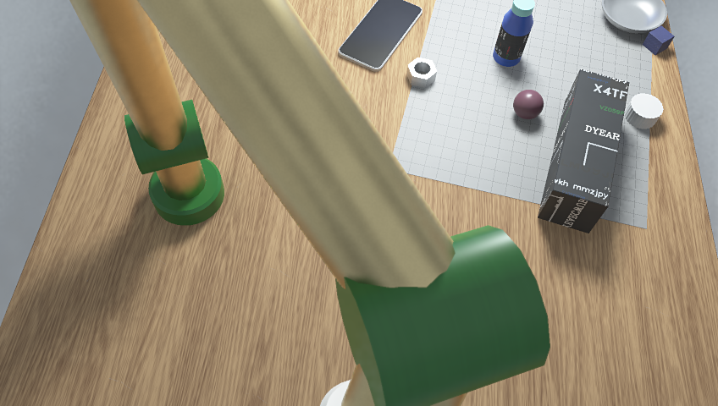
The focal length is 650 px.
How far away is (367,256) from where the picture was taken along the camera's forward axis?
0.272 metres

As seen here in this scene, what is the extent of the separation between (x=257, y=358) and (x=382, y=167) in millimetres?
532

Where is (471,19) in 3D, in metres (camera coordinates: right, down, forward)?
(0.181, -0.298, 1.047)

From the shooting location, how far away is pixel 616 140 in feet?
2.763

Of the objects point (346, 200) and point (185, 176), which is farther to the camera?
point (185, 176)

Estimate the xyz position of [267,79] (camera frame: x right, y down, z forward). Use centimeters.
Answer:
(-3.7, -5.0, 26.3)

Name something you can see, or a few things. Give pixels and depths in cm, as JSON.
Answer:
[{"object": "cap", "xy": [643, 111], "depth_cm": 92.9}, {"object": "bottle", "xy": [514, 33], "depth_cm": 93.8}, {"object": "ball", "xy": [528, 104], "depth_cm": 91.2}, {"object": "bowl", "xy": [635, 14], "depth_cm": 105.9}]

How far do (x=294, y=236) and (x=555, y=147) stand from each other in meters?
0.382

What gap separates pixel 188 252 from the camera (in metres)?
0.819

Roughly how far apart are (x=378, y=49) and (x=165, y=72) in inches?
18.37

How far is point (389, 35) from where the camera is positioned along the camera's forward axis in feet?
3.321

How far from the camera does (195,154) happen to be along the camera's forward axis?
2.406 feet

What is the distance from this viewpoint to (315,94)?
267 millimetres

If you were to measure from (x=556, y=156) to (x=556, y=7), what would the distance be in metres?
0.337

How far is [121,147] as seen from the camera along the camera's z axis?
0.897m

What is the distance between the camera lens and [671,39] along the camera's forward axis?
1.004 m

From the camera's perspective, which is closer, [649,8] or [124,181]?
[124,181]

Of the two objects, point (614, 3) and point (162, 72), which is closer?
point (162, 72)
